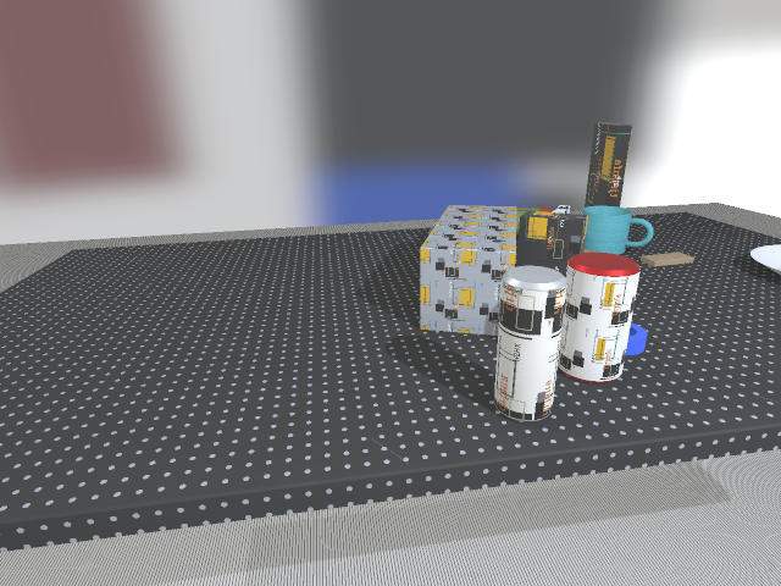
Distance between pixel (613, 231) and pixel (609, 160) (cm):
15 cm
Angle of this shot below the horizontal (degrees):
22°
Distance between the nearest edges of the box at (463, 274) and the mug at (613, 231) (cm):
18 cm
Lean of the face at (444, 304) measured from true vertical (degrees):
0°
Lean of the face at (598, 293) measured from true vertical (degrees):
0°
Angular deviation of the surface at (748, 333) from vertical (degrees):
90°
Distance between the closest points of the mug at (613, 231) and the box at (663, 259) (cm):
3 cm
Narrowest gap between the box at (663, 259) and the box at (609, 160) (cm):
12 cm
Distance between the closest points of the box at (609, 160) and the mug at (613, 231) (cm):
1 cm
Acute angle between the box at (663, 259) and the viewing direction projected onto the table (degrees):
78°
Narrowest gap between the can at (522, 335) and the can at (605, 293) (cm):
5 cm
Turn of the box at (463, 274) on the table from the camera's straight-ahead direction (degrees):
15°
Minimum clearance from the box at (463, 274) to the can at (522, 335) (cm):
12 cm
